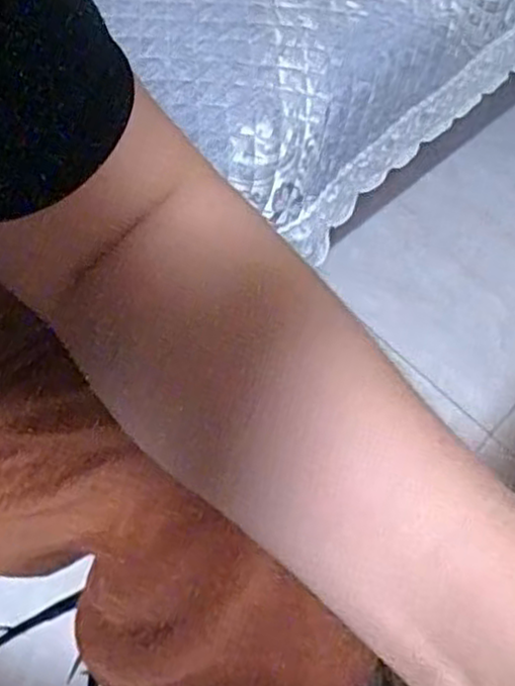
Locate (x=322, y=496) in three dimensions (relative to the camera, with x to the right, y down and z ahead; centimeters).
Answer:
(1.8, 4.4, 23.3)

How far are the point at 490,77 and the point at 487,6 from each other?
3.95 inches

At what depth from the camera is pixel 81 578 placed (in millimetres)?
751

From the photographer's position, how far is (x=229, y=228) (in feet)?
0.914

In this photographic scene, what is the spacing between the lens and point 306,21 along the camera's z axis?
613mm

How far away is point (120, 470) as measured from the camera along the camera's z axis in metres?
0.324

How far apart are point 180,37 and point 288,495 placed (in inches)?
18.10

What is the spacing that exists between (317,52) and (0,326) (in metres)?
0.401

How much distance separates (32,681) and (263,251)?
604 millimetres

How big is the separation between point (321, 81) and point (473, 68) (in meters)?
0.228

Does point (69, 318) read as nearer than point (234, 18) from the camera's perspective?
Yes

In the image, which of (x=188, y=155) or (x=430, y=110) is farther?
(x=430, y=110)

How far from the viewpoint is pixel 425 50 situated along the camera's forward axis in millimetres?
665

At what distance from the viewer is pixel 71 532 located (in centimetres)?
38.4

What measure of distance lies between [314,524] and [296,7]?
0.517 m

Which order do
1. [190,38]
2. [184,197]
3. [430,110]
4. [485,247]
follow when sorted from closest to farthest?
[184,197] < [190,38] < [430,110] < [485,247]

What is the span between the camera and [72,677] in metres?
0.733

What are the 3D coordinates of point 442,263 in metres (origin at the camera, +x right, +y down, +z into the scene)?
(0.253, -0.114, 1.041)

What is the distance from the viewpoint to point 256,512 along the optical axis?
0.835ft

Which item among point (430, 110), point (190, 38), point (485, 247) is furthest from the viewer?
point (485, 247)

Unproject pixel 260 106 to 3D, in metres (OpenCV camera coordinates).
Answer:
(0.003, -0.189, 0.573)

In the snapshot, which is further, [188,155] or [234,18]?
[234,18]

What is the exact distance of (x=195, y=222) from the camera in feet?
0.908
